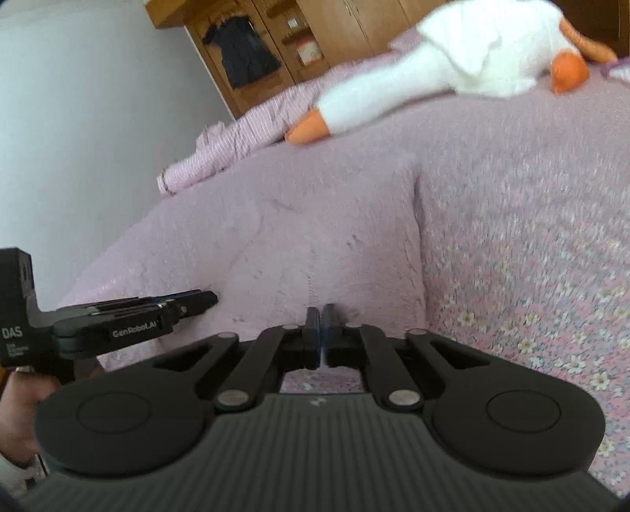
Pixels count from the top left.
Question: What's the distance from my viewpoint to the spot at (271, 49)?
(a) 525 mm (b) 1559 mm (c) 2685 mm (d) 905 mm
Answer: c

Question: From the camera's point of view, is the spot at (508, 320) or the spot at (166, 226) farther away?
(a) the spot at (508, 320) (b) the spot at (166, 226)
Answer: b

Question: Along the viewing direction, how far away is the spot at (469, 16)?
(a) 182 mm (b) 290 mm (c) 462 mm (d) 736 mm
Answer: c

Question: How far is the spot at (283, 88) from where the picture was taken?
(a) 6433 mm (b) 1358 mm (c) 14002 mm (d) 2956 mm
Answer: d

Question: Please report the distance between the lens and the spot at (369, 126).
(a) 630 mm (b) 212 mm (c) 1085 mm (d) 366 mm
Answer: a

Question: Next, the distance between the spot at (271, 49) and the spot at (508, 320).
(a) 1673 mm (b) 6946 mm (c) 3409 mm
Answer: c

